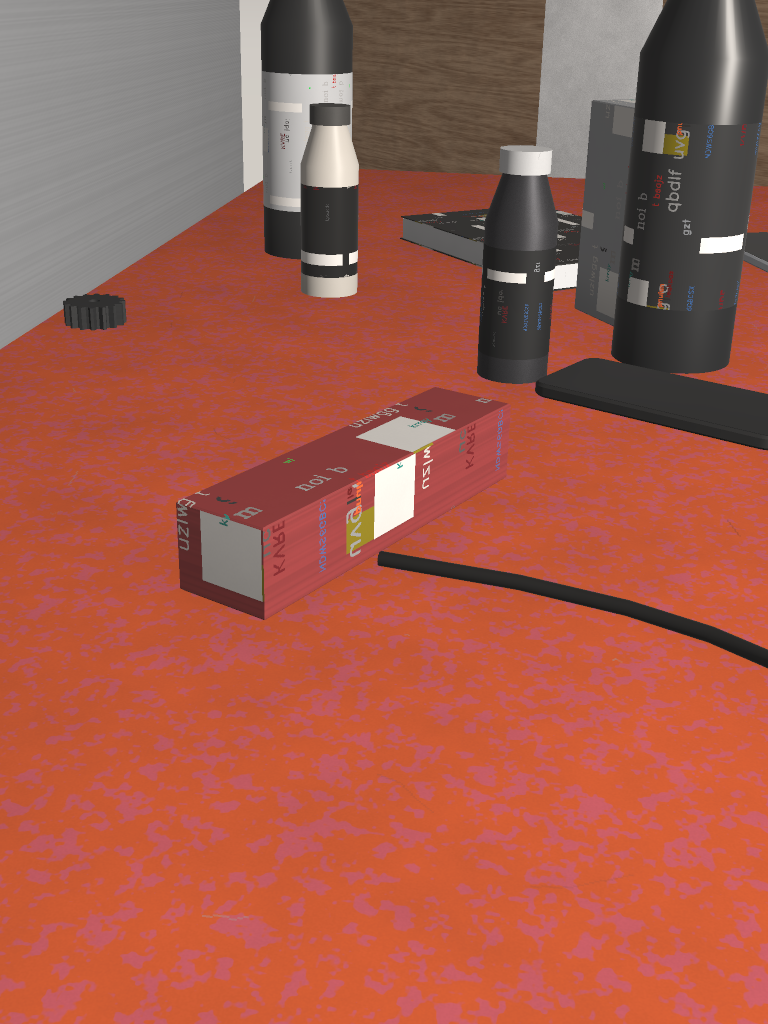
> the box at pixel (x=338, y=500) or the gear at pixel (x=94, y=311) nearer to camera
The box.
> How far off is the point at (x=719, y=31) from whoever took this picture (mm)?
707 millimetres.
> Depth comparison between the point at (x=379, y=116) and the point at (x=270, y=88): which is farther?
The point at (x=379, y=116).
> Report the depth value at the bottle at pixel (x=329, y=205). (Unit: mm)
915 millimetres.
